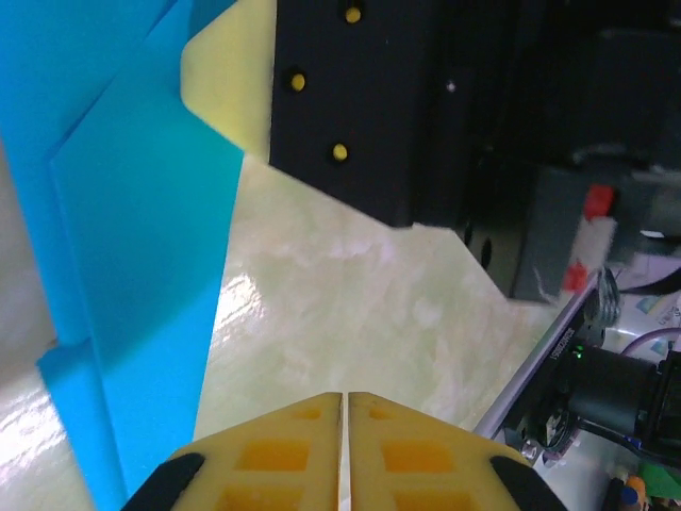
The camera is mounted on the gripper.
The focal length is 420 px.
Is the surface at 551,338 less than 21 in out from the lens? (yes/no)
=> yes
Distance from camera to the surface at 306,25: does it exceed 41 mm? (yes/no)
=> yes
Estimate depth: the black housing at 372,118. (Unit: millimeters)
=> About 87 mm from the camera.
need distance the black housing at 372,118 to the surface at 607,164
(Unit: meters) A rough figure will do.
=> Approximately 0.04 m.
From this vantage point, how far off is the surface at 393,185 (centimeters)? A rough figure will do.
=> Around 9 cm.
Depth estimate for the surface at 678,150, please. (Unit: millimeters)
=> Estimated at 62 mm.
